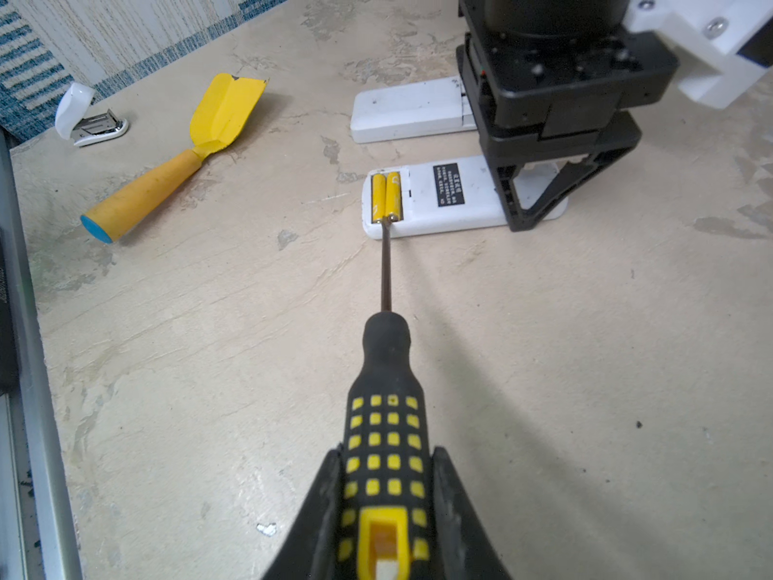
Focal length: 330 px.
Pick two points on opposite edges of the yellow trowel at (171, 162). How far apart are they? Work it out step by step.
Physical span ≈ 19.9 cm
Edge pixels: (99, 239), (252, 79)
Span in pixels = √((252 - 99)² + (239 - 79)²) = 221 px
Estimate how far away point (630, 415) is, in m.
0.154
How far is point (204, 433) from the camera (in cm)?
18.3
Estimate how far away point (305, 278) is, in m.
0.224
